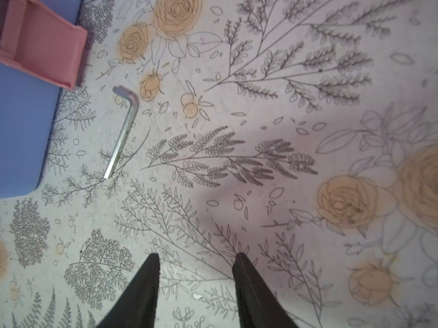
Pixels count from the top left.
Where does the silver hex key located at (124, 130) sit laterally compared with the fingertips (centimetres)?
5.4 centimetres left
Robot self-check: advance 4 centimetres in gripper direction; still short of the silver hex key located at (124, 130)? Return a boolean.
true
